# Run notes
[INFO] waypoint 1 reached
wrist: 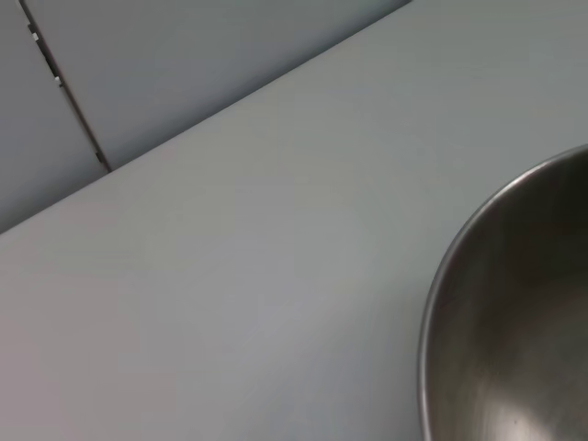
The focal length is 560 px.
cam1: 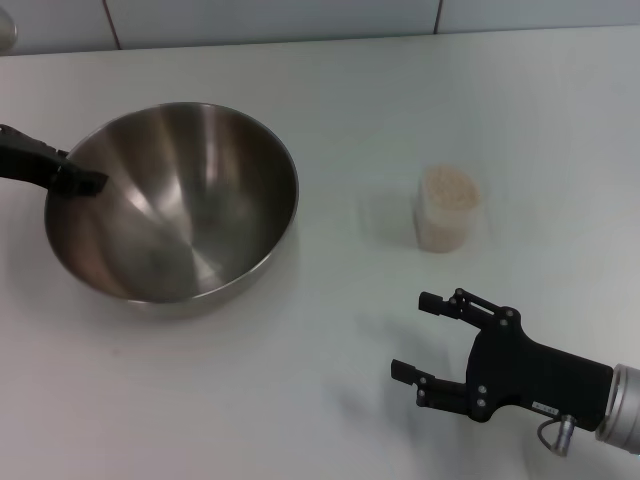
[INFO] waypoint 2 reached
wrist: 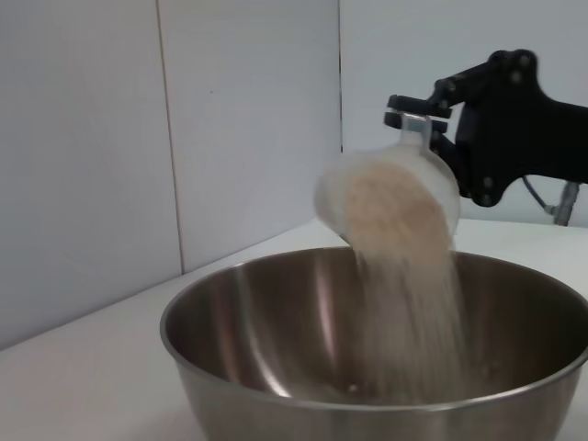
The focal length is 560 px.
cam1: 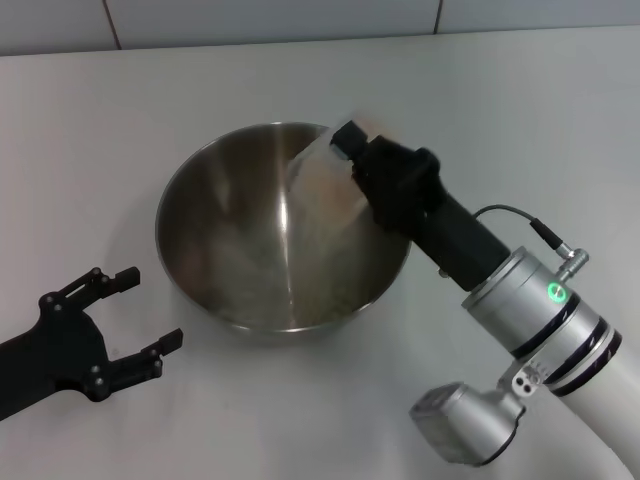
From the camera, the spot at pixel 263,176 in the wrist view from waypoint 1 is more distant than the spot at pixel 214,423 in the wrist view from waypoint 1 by 0.079 m.
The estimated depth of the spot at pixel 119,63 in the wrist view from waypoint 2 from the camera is 0.558 m.
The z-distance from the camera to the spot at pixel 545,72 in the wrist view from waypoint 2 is 0.763 m.
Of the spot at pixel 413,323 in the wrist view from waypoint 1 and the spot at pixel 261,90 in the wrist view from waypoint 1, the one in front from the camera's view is the spot at pixel 413,323 in the wrist view from waypoint 1.
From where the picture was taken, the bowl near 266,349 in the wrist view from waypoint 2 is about 0.369 m away.
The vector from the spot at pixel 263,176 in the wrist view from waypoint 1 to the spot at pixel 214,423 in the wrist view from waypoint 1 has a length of 0.144 m.
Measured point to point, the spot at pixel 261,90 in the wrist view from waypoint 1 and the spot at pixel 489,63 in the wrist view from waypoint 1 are 0.152 m apart.
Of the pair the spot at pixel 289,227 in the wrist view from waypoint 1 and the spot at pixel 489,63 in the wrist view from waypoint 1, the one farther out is the spot at pixel 489,63 in the wrist view from waypoint 1.
